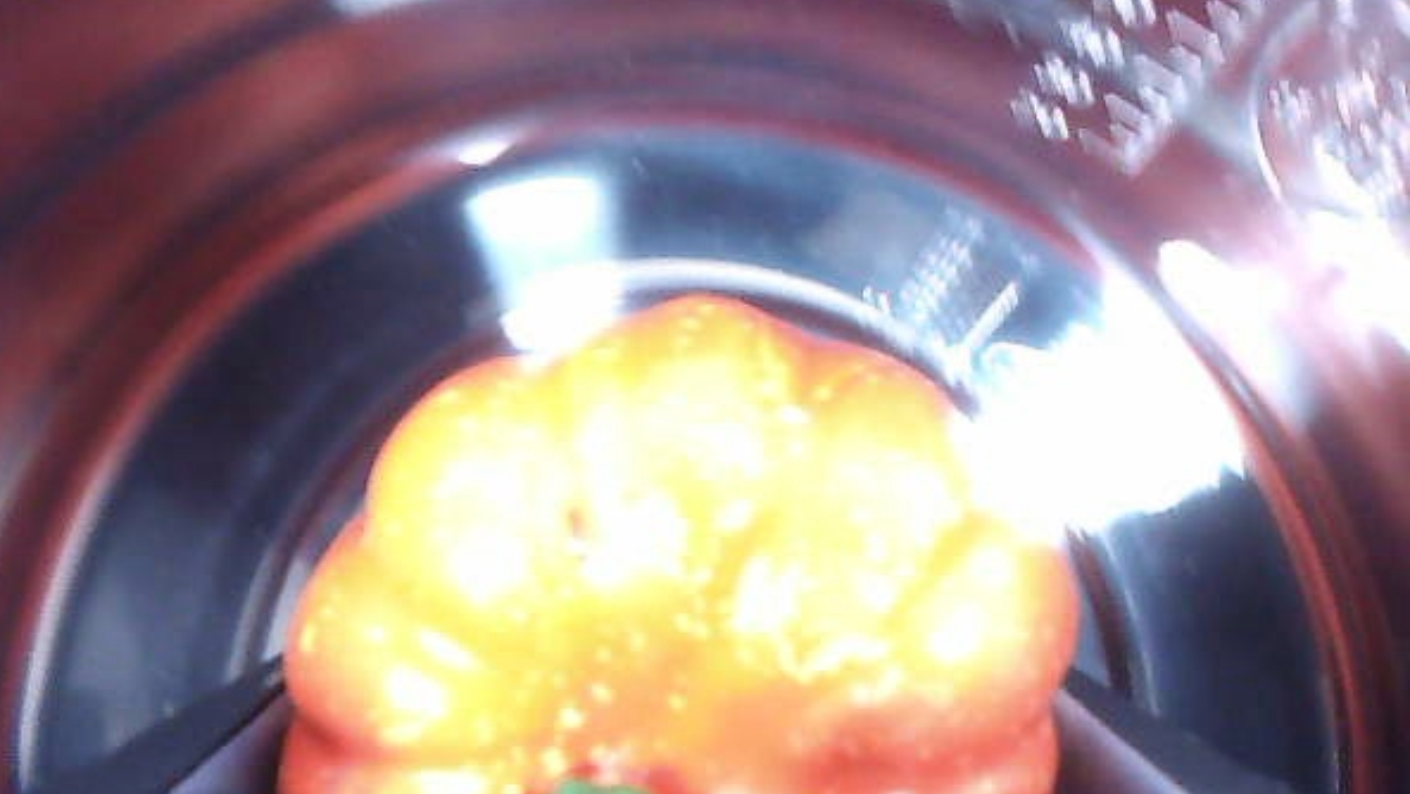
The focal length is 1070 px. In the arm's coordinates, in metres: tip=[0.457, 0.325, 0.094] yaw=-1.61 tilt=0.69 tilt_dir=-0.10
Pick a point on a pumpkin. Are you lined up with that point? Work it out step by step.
Pumpkin: at (685, 678)
Where the gripper would land if lowered straight down: (667, 664)
Error right in the picture ~ -0.001 m
Error up in the picture ~ -0.006 m
Picture right, in the arm's axes = (cos(yaw), sin(yaw)) = (cos(-1.61), sin(-1.61)) = (-0.039, -0.999)
Picture up, in the arm's axes = (-sin(yaw), cos(yaw)) = (0.999, -0.039)
Move = error right * picture right + error up * picture up = -0.001 * (-0.039, -0.999) + (-0.006) * (0.999, -0.039) = (-0.006, 0.001) m
Goal = tip + move = (0.457, 0.325) + (-0.006, 0.001) = (0.451, 0.326) m
Distance to move = sqrt((-0.006)**2 + 0.001**2) = 0.006 m
Lined up (within 0.02 m)? 0.006 < 0.02, so yes
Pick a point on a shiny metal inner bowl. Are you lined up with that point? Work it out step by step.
Shiny metal inner bowl: at (177, 367)
Where the gripper would land if lowered straight down: (667, 664)
Error right in the picture ~ -0.072 m
Error up in the picture ~ 0.042 m
Picture right, in the arm's axes = (cos(yaw), sin(yaw)) = (cos(-1.61), sin(-1.61)) = (-0.039, -0.999)
Picture up, in the arm's axes = (-sin(yaw), cos(yaw)) = (0.999, -0.039)
Move = error right * picture right + error up * picture up = -0.072 * (-0.039, -0.999) + 0.042 * (0.999, -0.039) = (0.045, 0.070) m
Goal = tip + move = (0.457, 0.325) + (0.045, 0.070) = (0.502, 0.395) m
Distance to move = sqrt(0.045**2 + 0.070**2) = 0.083 m
Lined up (within 0.02 m)? 0.083 >= 0.02, so no
